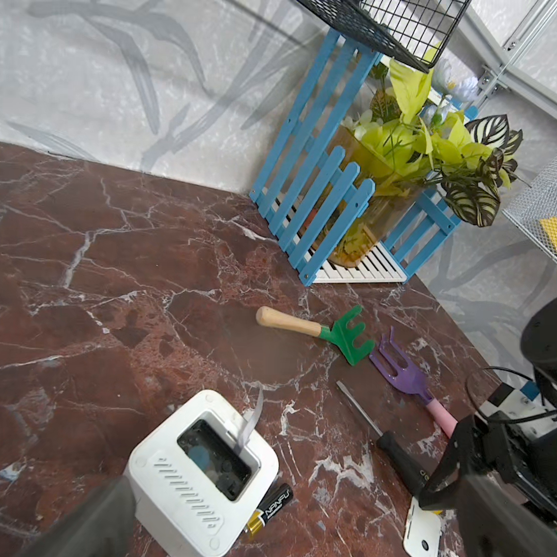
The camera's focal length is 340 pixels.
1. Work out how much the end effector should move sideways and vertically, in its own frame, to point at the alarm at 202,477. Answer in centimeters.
In the end effector's frame, pointing the fingers straight at the alarm at 202,477 calls for a shift of 6.2 cm to the left and 11.6 cm down.
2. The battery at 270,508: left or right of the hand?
Pretty sure it's left.
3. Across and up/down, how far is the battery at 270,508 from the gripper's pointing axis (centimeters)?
The gripper should go 1.9 cm to the left and 16.7 cm down.
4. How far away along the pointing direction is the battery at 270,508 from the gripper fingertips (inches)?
It's 4.3 in.
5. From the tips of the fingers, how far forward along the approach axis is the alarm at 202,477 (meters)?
0.095 m or so.
